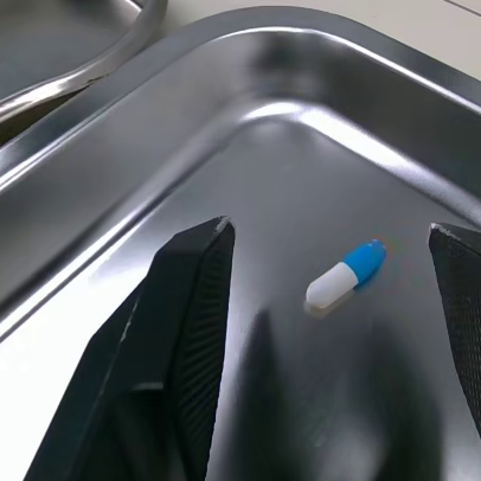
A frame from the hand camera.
In image coordinates, must the blue-white capsule move up or down to reach the tray @ (292,122)?
Up
Keeping the camera still, which direction would the blue-white capsule have to move to be centred left-to-right in the image? Answer left or right.
Left
